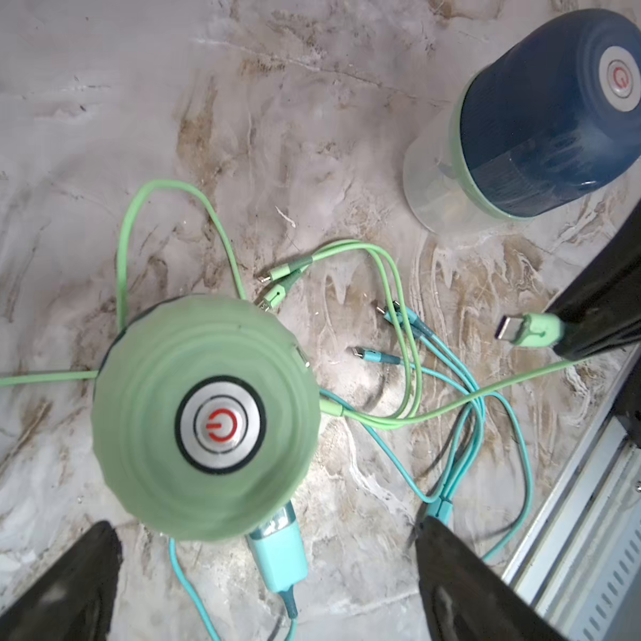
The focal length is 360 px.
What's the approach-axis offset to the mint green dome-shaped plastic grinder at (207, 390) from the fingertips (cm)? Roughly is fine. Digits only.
3
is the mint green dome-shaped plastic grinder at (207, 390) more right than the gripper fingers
no
